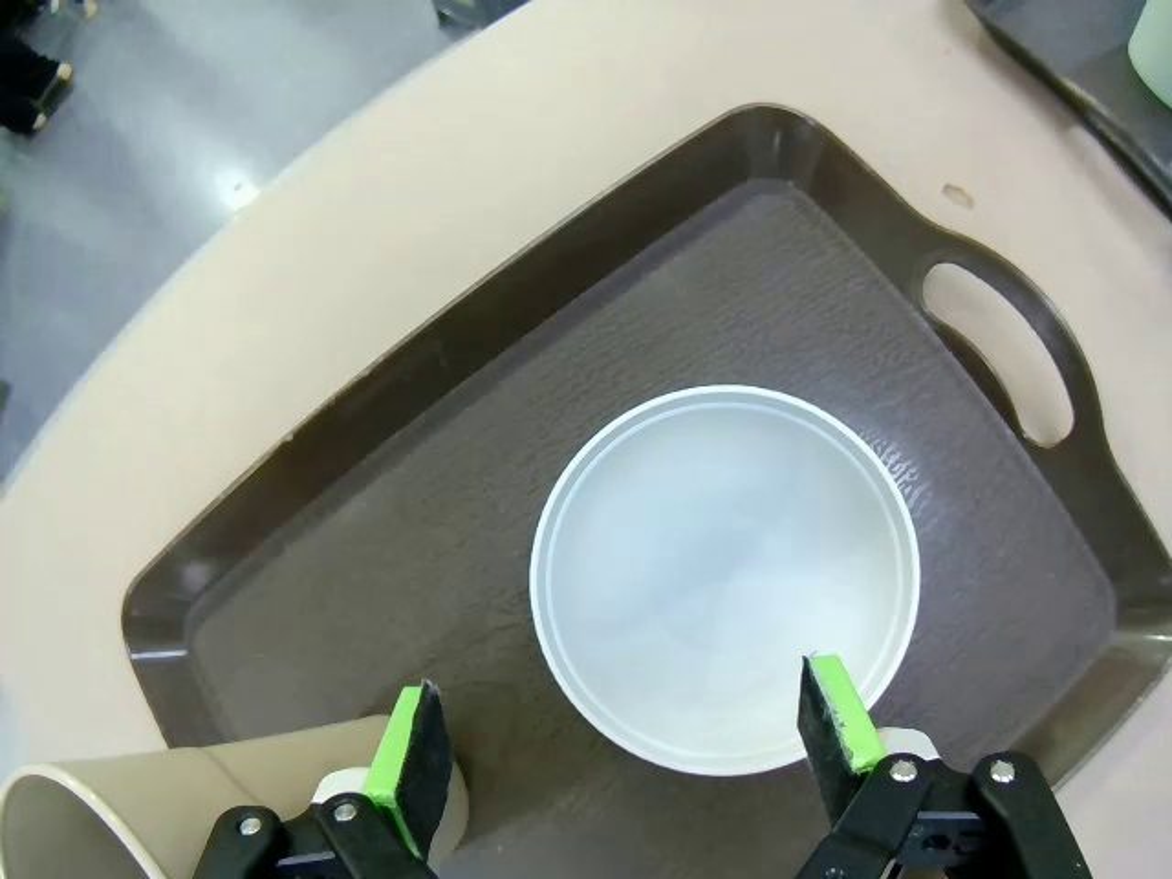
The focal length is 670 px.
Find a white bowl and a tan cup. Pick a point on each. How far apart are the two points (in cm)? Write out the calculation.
White bowl: pixel (724, 566), depth: about 23.2 cm
Tan cup: pixel (75, 824), depth: about 12.1 cm
Difference in the image plane: about 19.7 cm
Depth difference = 23.2 - 12.1 = 11.1 cm
Total distance = sqrt(difference in the image plane^2 + depth difference^2) = sqrt(19.7^2 + 11.1^2) = 22.6 cm
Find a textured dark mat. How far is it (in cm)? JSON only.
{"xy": [731, 312], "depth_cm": 25.7}
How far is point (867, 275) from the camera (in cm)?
25.0
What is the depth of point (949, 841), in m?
0.081
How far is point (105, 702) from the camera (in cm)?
28.1
